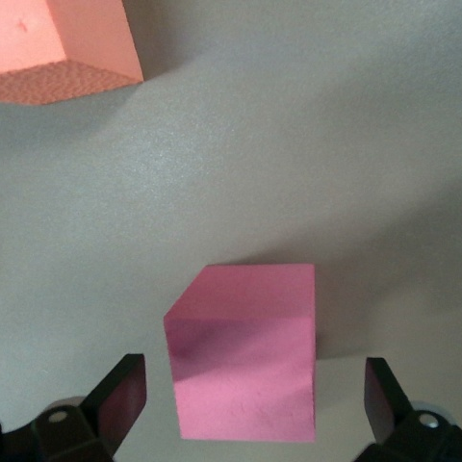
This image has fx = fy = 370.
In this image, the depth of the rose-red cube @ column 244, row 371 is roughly 151 millimetres.
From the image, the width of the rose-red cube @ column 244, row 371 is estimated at 60 millimetres.
